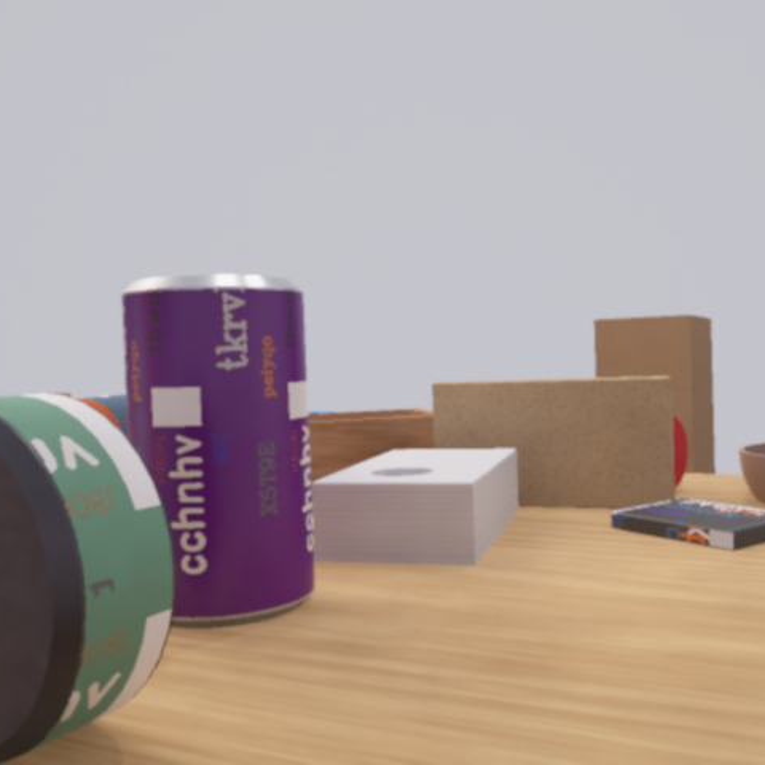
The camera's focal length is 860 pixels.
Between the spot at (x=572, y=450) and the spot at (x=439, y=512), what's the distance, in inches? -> 5.9
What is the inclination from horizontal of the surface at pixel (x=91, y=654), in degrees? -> 74
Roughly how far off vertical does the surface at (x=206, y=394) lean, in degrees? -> 0
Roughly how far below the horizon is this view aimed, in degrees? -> 1
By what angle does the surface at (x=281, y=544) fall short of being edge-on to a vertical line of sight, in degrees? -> 0
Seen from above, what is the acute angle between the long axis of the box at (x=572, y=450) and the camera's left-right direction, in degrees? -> 23
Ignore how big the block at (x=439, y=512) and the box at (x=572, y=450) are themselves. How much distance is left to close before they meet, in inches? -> 0.5
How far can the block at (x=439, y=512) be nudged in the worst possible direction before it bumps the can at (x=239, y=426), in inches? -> 1.4
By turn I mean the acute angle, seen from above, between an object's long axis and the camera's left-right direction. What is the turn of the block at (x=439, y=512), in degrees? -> 73
